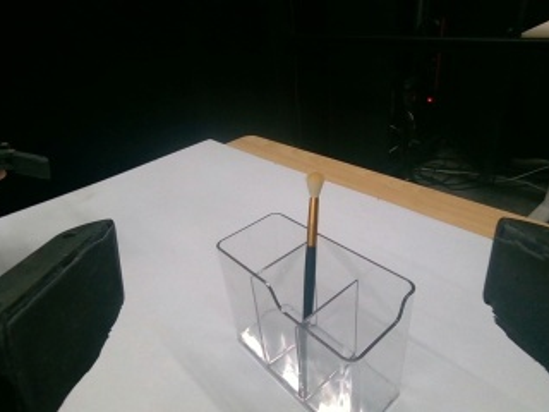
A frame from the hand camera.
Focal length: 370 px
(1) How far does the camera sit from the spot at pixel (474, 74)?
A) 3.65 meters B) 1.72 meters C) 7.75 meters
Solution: B
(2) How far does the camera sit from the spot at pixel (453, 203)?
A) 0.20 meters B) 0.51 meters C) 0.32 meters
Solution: B
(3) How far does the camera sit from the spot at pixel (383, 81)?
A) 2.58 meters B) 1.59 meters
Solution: B
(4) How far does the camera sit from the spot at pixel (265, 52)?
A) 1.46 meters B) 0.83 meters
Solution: A
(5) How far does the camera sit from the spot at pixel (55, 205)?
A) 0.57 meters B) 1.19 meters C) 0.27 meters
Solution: A
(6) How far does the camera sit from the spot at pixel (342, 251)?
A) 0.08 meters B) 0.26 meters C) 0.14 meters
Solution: B
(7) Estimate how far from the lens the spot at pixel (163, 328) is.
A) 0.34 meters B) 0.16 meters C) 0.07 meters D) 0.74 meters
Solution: A
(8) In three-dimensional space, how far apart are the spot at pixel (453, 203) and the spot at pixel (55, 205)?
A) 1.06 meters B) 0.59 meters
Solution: B
